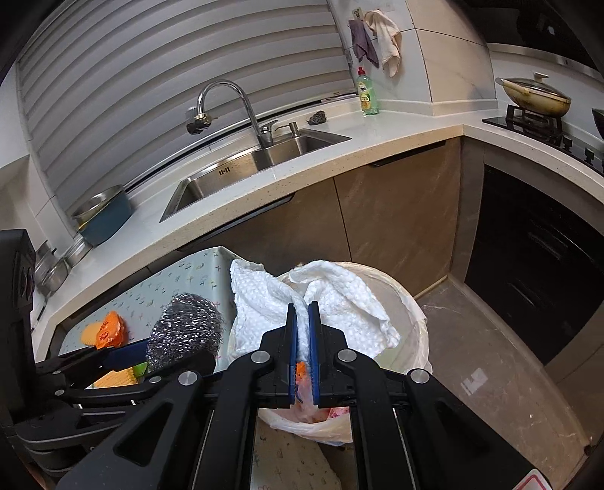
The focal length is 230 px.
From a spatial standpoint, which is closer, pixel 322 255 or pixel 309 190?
pixel 309 190

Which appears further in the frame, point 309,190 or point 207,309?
point 309,190

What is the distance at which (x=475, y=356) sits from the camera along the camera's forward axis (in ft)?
2.355

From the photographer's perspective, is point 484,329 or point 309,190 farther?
point 484,329

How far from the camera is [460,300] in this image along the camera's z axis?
36.84 inches

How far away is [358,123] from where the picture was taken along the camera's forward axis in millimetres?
746

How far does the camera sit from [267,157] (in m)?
0.881

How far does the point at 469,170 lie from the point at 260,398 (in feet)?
2.928

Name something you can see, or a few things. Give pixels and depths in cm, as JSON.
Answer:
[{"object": "lined bin", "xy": [412, 320], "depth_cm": 26.5}, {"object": "paper towel", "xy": [332, 302], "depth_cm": 12.2}]

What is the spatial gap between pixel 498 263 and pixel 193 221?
1.009 m

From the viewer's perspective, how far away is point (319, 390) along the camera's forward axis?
6.6cm

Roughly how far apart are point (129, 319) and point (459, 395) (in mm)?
1089

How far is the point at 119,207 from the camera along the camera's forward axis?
0.697m

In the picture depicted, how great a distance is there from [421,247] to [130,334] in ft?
3.031

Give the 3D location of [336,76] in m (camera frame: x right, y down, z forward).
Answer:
(0.165, -0.878, 0.911)

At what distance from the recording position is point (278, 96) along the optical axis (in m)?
0.896

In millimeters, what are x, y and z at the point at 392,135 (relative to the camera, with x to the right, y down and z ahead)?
(241, -323, 549)

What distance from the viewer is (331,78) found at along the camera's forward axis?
91.2cm
